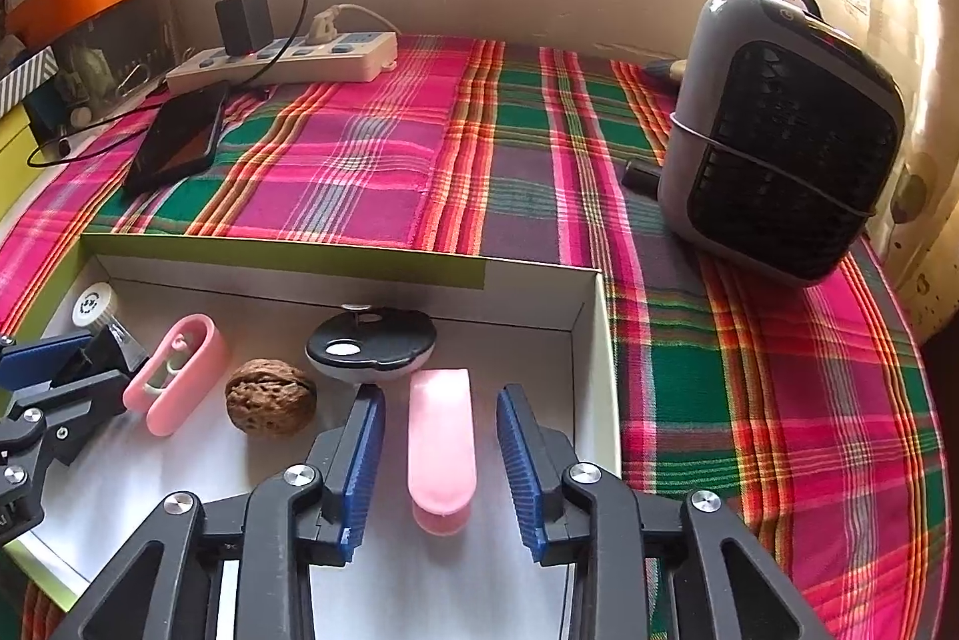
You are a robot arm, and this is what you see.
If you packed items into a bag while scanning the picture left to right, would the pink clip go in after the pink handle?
no

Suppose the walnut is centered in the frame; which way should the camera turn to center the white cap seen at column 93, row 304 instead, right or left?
left

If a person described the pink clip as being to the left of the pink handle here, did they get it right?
yes

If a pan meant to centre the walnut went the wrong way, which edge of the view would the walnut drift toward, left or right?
left

